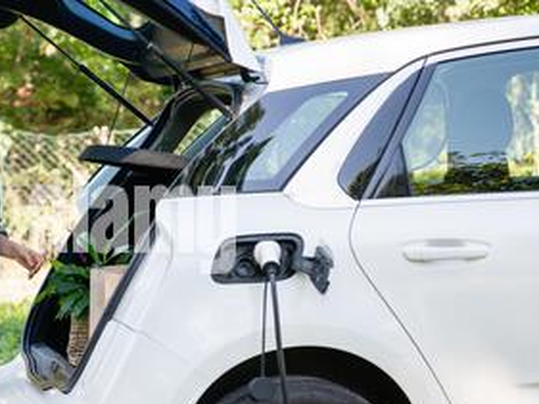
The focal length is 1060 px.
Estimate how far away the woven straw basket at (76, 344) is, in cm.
390.8
